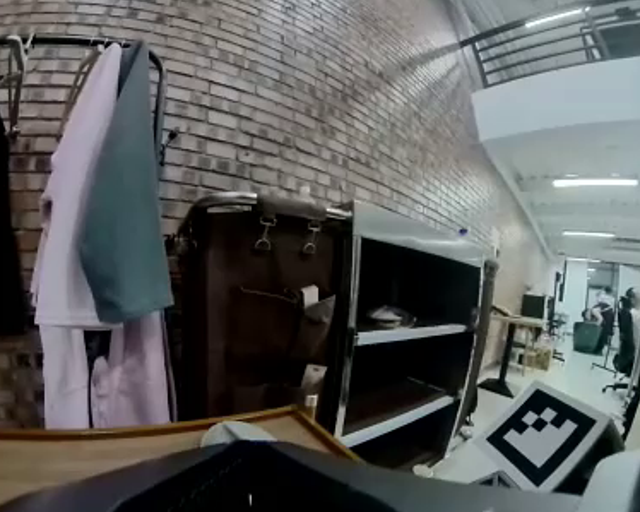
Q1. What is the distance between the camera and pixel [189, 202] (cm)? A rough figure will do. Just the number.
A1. 79

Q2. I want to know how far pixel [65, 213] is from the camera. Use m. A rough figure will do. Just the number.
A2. 0.24

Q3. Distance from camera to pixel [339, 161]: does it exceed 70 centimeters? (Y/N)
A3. Y

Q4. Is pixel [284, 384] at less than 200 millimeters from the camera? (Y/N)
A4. N

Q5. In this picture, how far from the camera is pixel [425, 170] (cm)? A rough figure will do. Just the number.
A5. 181

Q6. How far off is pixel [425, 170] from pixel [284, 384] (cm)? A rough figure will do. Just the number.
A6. 175

